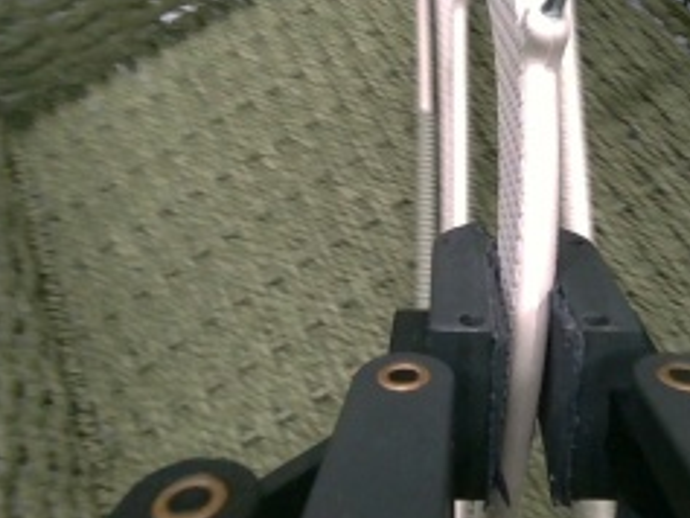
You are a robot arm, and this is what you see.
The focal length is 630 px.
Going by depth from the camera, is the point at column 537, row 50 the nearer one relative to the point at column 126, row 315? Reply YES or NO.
YES
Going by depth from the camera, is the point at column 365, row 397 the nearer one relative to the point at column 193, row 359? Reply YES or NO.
YES
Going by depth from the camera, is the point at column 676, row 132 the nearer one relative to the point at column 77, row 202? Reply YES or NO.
YES
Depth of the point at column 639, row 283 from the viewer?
18.9 centimeters
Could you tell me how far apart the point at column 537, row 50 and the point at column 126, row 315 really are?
19.8 centimeters
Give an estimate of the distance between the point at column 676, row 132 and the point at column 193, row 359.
18.4 centimeters
